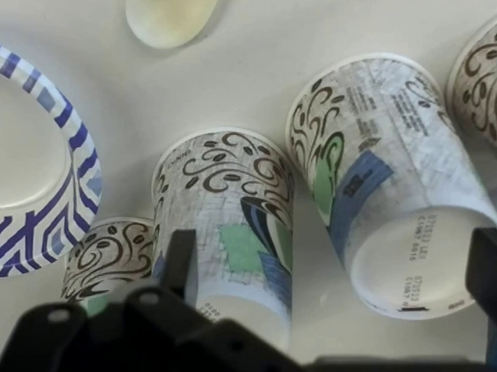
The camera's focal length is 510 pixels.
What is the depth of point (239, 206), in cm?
25.2
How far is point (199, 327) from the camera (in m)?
0.100
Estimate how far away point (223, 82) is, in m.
0.270
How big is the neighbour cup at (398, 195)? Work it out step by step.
Actual size ≈ 13.4 cm
Edges: (337, 64), (453, 311)
Apparent size = √((453 - 337)² + (311 - 64)²) = 273 px
